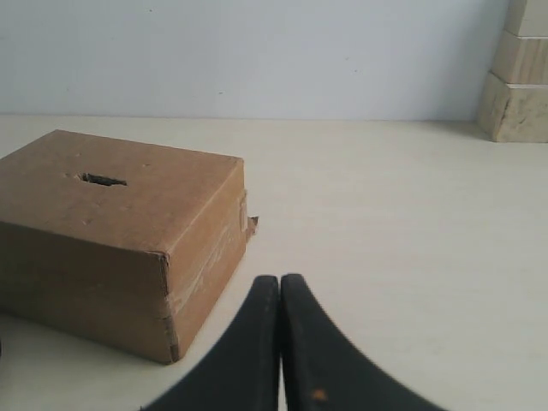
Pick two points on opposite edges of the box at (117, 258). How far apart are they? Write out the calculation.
Real size ≈ 16.5 cm
Opposite edges: (105, 343), (135, 142)
Size in pixels = √((135 − 105)² + (343 − 142)²) = 203 px
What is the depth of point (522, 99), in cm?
57.1
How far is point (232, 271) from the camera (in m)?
0.375
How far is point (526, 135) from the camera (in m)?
0.599
